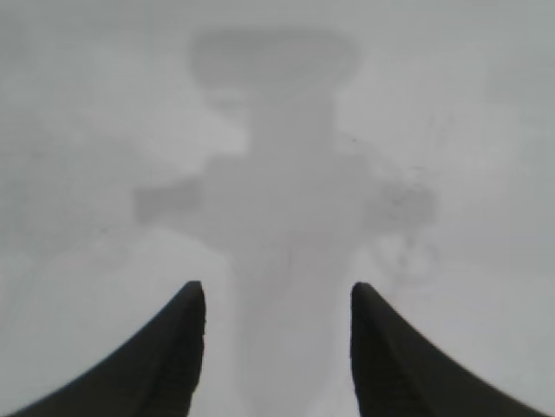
Query: Please tell me the depth of the spot at [248, 392] as seen from the camera. Give it in cm. Number only.
Result: 27.3
Query: How far does the spot at [389, 114] lie from the point of view of this shot? Give it in cm. Number only.
Result: 24.7
Query: Checking: how far is the spot at [379, 226] from my camera right now? Give it in cm. Number only.
Result: 25.9
Query: distance from camera to the spot at [49, 332]? Give it in cm. Number only.
Result: 25.8
